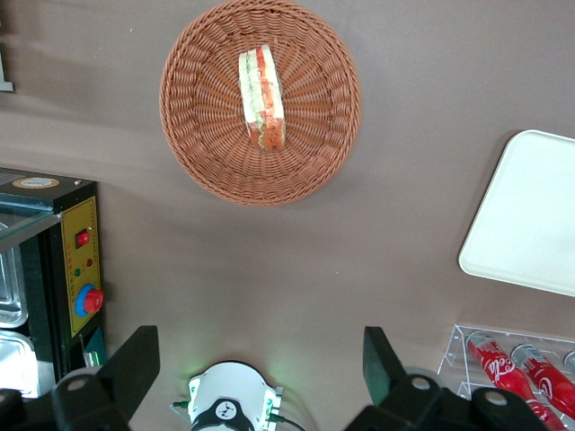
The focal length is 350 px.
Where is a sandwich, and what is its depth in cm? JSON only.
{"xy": [261, 98], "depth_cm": 45.0}
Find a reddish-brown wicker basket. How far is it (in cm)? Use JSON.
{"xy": [199, 135], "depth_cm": 56.4}
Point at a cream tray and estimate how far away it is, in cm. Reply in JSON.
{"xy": [539, 216], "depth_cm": 60.0}
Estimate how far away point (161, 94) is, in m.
0.50
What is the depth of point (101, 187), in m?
0.61
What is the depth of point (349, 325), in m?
0.69
